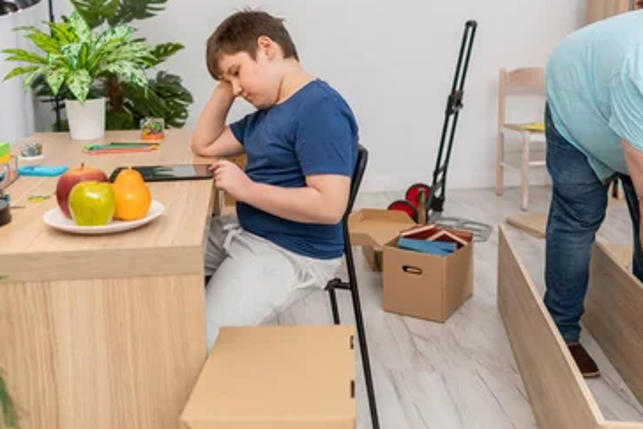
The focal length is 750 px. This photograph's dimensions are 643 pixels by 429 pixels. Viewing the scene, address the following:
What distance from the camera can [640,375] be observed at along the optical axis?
1886 mm

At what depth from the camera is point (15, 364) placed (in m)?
1.19

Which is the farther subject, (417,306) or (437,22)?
(437,22)

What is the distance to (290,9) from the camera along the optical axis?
4050 mm

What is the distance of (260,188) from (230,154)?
441mm

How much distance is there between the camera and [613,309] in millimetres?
2072

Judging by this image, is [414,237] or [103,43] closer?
[103,43]

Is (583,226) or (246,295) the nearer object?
(246,295)

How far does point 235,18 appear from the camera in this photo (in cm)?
155

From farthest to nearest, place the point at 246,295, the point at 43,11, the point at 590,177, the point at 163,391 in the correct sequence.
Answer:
the point at 43,11 → the point at 590,177 → the point at 246,295 → the point at 163,391

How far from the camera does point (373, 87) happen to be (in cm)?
423

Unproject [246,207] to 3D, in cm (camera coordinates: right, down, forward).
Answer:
(-17, -2, 169)

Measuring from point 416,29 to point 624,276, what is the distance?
253cm

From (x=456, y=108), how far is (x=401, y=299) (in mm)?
1052

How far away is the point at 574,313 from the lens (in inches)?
83.3

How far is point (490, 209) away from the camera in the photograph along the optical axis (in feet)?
13.0

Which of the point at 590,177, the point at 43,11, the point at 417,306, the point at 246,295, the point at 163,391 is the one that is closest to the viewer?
the point at 163,391

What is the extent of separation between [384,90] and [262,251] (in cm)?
282

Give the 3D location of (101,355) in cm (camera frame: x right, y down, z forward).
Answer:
(-35, 22, 121)

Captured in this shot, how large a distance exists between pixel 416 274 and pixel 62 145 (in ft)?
3.87

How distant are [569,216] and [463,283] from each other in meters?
0.63

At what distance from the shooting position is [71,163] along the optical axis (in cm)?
183

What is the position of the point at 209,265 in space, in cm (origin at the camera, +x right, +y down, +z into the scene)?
(-27, 12, 182)
